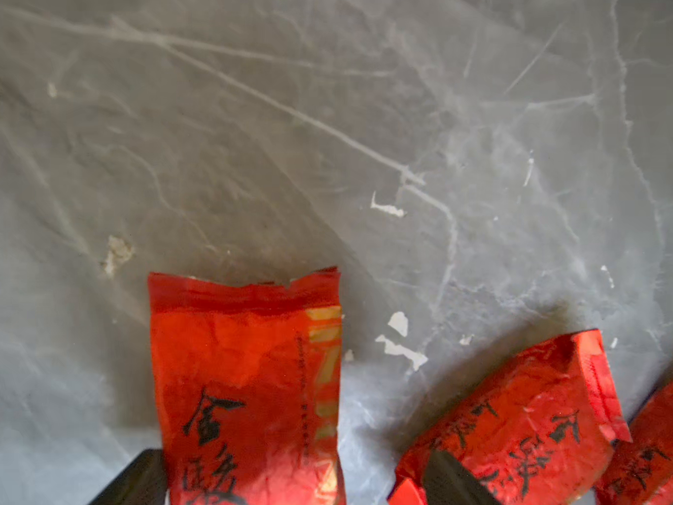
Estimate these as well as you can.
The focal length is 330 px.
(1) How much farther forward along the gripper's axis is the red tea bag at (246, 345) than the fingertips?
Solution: 0.4 inches.
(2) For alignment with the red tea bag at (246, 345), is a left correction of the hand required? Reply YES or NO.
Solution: YES.
